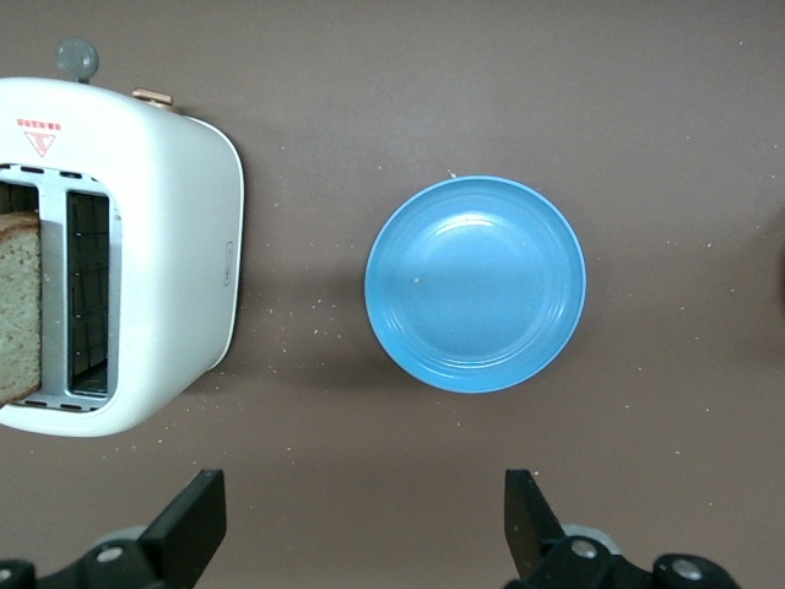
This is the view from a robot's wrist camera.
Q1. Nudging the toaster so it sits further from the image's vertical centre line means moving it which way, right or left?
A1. left

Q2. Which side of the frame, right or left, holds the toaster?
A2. left

